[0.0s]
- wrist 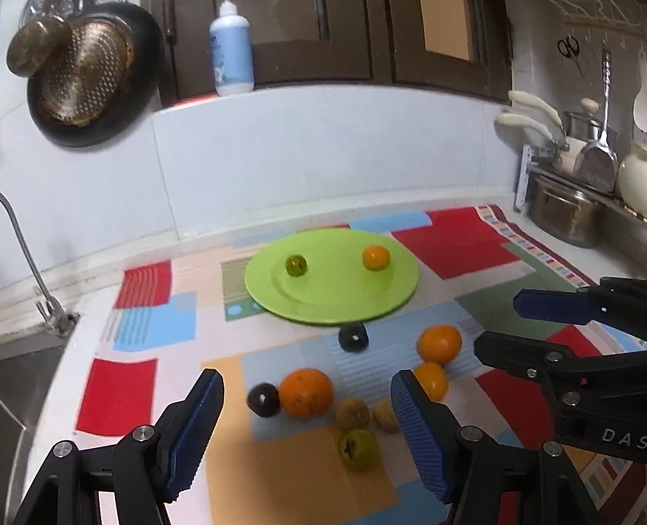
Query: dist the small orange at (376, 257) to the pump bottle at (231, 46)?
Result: Approximately 36.6 cm.
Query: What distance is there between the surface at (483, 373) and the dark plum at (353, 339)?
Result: Approximately 13.1 cm.
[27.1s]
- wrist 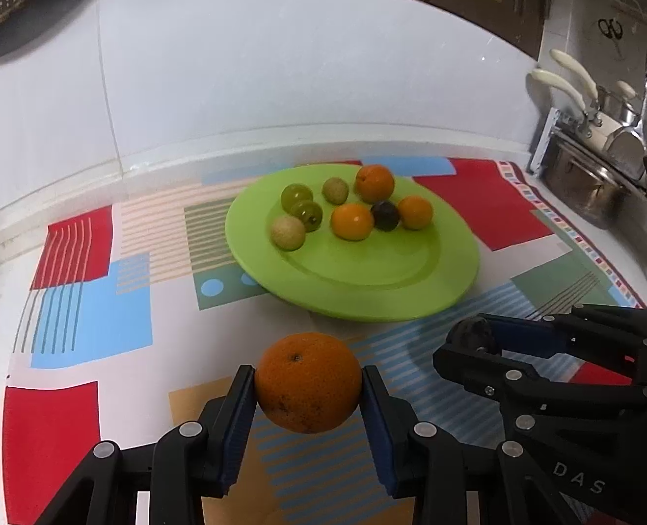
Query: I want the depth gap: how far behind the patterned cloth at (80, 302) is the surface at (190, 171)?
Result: Approximately 10.6 cm.
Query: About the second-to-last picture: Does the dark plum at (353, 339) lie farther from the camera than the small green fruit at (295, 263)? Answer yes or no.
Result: No.
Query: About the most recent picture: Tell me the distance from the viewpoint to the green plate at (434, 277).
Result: Approximately 22.2 cm.
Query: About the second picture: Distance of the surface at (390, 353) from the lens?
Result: Approximately 18.2 cm.
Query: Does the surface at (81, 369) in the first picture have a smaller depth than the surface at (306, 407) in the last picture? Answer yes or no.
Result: No.
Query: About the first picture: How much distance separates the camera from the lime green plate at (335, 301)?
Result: Approximately 34.3 cm.
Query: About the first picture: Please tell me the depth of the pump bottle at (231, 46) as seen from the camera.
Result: Approximately 33.8 cm.
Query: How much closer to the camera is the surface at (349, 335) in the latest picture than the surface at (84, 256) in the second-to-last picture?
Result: 20.3 cm.
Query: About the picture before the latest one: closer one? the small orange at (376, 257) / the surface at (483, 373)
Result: The surface at (483, 373).
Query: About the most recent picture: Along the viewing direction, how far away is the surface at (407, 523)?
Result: Approximately 10.3 cm.
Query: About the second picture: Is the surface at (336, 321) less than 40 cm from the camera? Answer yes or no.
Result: Yes.
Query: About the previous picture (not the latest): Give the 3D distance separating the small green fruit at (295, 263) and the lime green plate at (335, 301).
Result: Approximately 7.5 cm.
